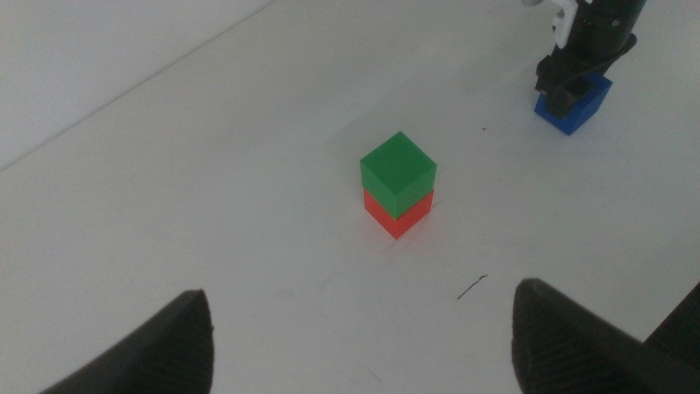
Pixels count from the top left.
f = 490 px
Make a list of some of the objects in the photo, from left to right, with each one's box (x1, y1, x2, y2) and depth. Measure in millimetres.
1. green cube: [361, 131, 436, 219], 424 mm
2. red cube: [363, 189, 434, 239], 485 mm

